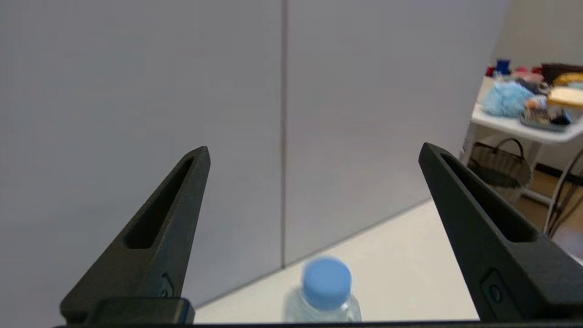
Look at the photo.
* **range delta the surface at [377, 290] minus the surface at [128, 37]:** 0.187 m
* **the surface at [417, 169] depth (from camera):** 0.518 m
* **estimated depth of the surface at [392, 208]:** 0.527 m
